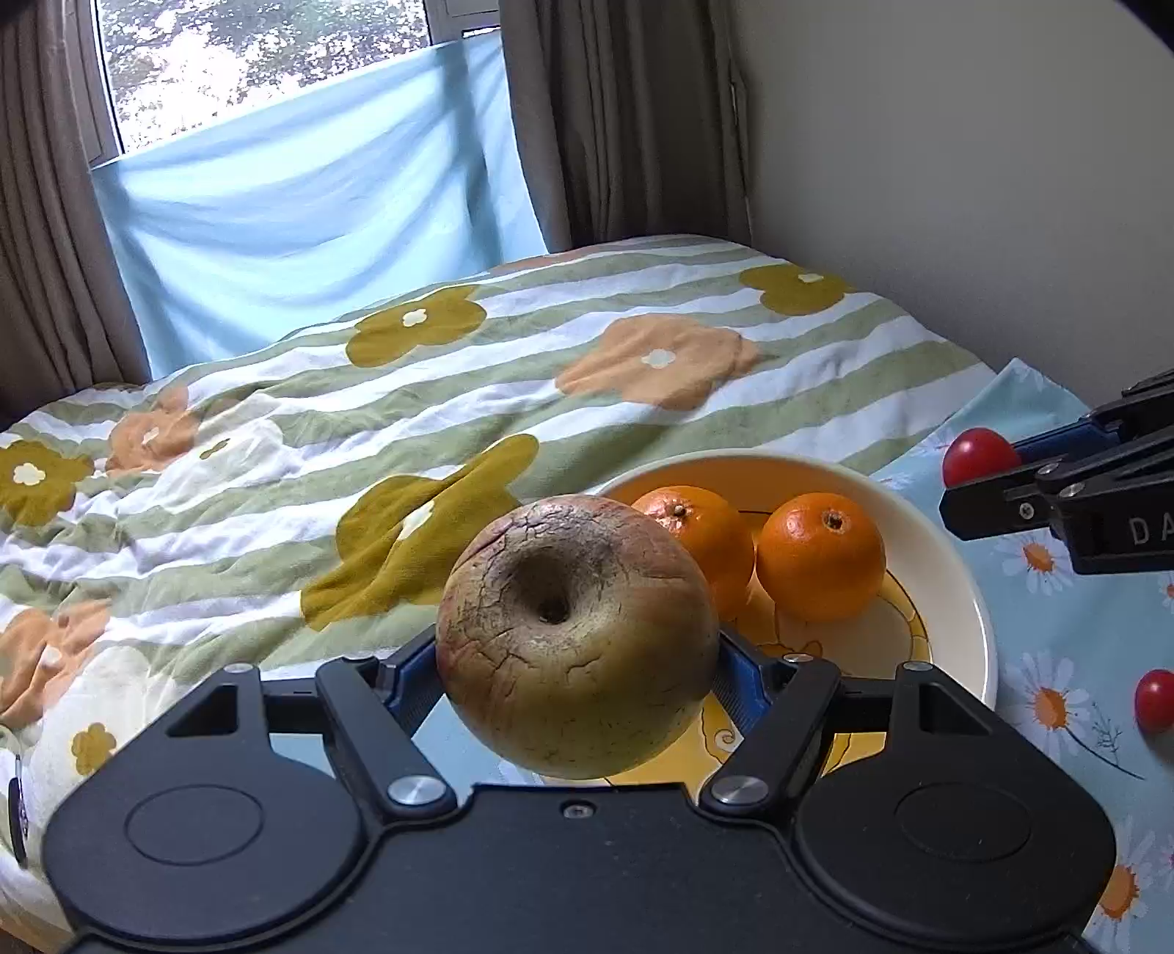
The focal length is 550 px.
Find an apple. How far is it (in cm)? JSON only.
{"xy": [577, 637], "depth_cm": 10.8}
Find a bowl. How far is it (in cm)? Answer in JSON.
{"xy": [954, 587], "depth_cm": 19.6}
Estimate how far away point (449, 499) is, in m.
0.568
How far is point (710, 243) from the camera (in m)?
1.164
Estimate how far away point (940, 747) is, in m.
0.062
